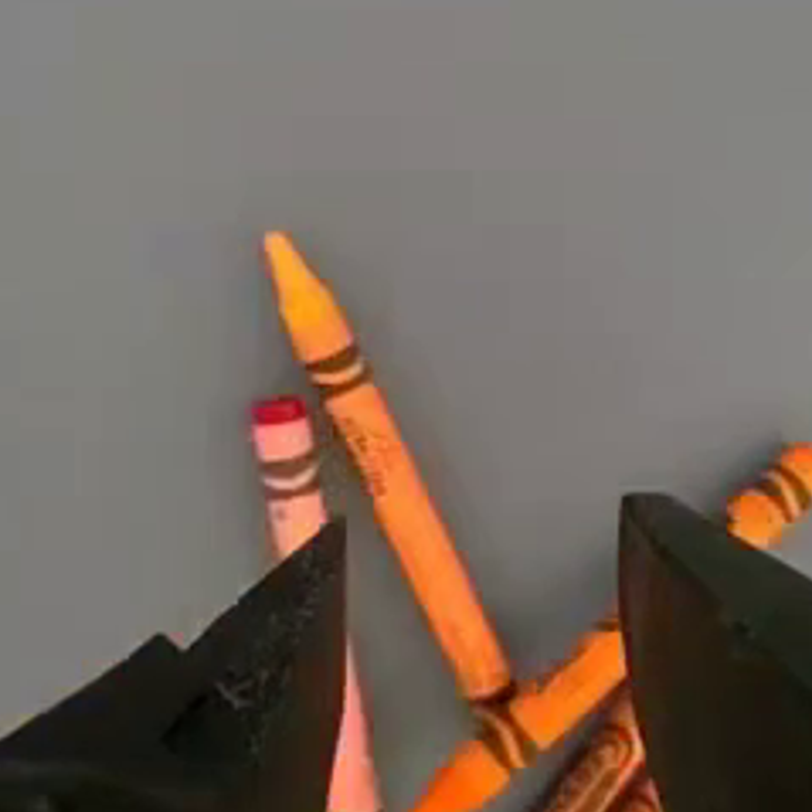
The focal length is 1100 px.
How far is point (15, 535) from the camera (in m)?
0.184
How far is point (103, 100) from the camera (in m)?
0.179
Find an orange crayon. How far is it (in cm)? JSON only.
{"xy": [321, 331], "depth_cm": 17.9}
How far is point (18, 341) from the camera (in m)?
0.181
